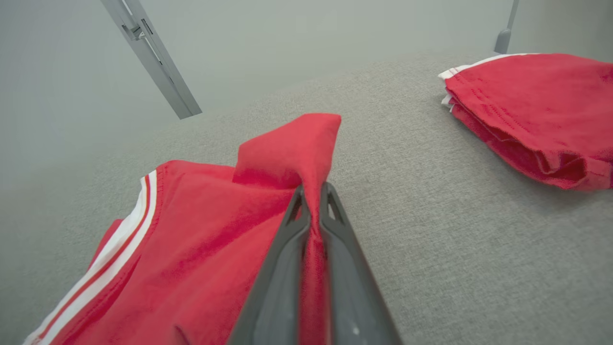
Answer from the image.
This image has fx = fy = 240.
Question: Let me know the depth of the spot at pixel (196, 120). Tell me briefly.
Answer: Looks like 37.2 centimeters.

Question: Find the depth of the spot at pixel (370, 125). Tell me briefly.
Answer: Maybe 25.2 centimeters.

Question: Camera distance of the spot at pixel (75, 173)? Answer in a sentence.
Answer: That's 33.8 centimeters.

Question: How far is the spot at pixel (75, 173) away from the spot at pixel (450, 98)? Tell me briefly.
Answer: Just about 50.2 centimeters.

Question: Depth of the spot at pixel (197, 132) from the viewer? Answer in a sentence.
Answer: The depth is 33.3 centimeters.

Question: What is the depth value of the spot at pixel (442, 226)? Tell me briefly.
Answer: 16.0 centimeters or so.

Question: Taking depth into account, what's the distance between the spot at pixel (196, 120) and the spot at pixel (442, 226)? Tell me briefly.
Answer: Straight line: 36.0 centimeters.

